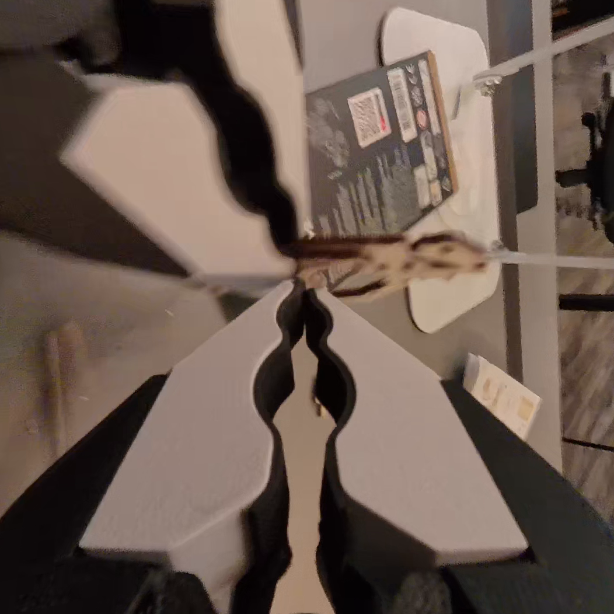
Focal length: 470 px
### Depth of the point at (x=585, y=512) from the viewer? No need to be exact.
~0.07 m.

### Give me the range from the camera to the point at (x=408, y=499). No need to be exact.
~0.07 m.

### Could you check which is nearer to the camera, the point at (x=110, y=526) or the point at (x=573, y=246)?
The point at (x=110, y=526).

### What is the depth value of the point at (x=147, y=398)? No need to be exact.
~0.09 m.

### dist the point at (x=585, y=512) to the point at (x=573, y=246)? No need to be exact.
~3.52 m.

